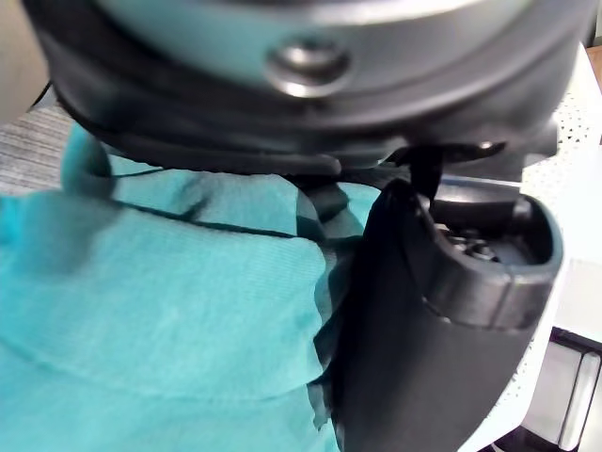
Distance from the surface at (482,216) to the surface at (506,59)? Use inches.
0.9

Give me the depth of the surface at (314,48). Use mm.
32

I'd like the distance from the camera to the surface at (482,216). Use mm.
46

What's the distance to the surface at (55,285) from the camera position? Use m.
0.042

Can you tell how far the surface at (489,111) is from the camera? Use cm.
3.8

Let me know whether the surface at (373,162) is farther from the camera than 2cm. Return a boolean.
true

